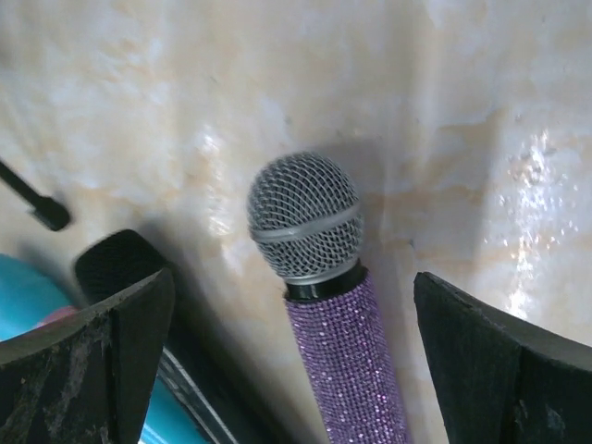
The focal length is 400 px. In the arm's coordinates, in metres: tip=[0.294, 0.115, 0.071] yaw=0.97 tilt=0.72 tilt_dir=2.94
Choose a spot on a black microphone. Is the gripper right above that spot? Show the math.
Black microphone: at (206, 384)
Going straight down, the gripper lands at: (304, 269)
Offset right in the picture ~ -0.063 m
Offset up in the picture ~ -0.081 m
Picture right, in the arm's axes = (cos(yaw), sin(yaw)) = (cos(0.97), sin(0.97)) = (0.565, 0.825)
Picture up, in the arm's axes = (-sin(yaw), cos(yaw)) = (-0.825, 0.565)
Move = offset right * picture right + offset up * picture up = -0.063 * (0.565, 0.825) + (-0.081) * (-0.825, 0.565) = (0.031, -0.098) m
New position = tip + move = (0.294, 0.115) + (0.031, -0.098) = (0.325, 0.017) m
Distance to move = sqrt(0.031**2 + (-0.098)**2) = 0.103 m
Lined up (within 0.02 m)? 0.103 >= 0.02, so no
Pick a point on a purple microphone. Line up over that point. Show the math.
Purple microphone: at (304, 205)
Going straight down, the gripper lands at: (304, 269)
Offset right in the picture ~ 0.000 m
Offset up in the picture ~ 0.025 m
Picture right, in the arm's axes = (cos(yaw), sin(yaw)) = (cos(0.97), sin(0.97)) = (0.565, 0.825)
Picture up, in the arm's axes = (-sin(yaw), cos(yaw)) = (-0.825, 0.565)
Move = offset right * picture right + offset up * picture up = 0.000 * (0.565, 0.825) + 0.025 * (-0.825, 0.565) = (-0.021, 0.014) m
New position = tip + move = (0.294, 0.115) + (-0.021, 0.014) = (0.273, 0.129) m
Distance to move = sqrt((-0.021)**2 + 0.014**2) = 0.025 m
Lined up to begin with (within 0.02 m)? 0.025 >= 0.02, so no
